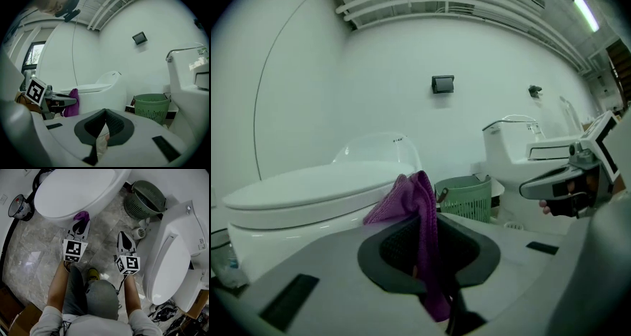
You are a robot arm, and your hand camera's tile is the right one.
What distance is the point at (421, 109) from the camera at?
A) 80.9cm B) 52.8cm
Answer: A) 80.9cm
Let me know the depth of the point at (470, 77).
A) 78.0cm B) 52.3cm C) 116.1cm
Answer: A) 78.0cm
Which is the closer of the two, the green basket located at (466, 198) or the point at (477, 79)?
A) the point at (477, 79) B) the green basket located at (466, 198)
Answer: B) the green basket located at (466, 198)
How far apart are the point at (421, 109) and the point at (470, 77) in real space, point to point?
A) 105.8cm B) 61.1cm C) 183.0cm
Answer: B) 61.1cm
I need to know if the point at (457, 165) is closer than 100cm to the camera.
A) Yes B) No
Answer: A) Yes
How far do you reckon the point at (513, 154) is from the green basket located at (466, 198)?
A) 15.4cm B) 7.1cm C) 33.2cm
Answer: C) 33.2cm
